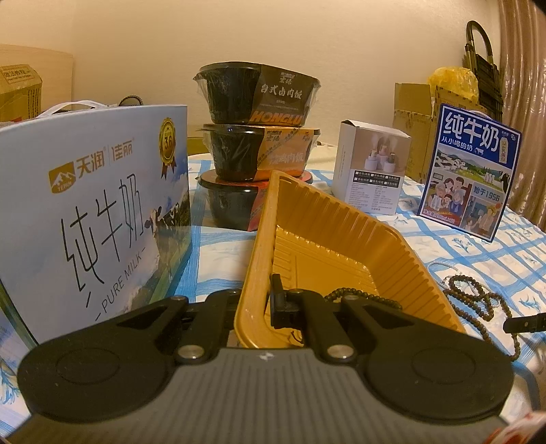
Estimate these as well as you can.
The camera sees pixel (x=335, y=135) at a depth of 1.291 m.
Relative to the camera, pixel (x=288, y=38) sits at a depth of 1.023 m.
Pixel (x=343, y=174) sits 0.531 m from the camera.
